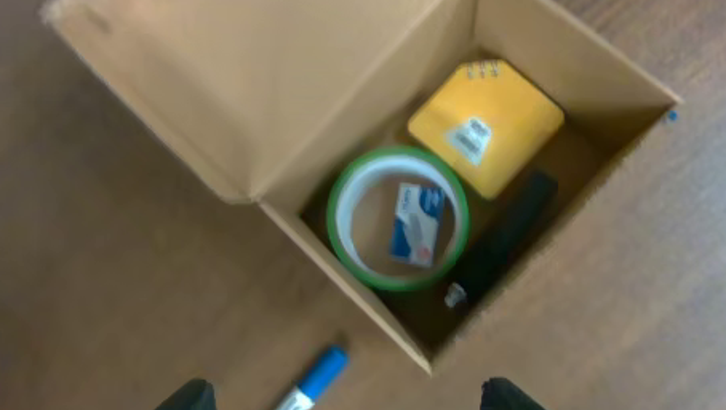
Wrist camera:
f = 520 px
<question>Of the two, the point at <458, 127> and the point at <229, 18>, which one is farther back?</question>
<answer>The point at <458, 127>.</answer>
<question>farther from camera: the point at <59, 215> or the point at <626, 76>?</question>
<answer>The point at <59, 215>.</answer>
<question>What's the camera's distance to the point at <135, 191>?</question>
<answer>41.3 centimeters.</answer>
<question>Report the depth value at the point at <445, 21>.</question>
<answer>32.1 centimeters.</answer>
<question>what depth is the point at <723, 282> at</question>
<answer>34.3 centimeters.</answer>
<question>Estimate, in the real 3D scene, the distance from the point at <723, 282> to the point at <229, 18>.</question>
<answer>35.5 centimeters.</answer>
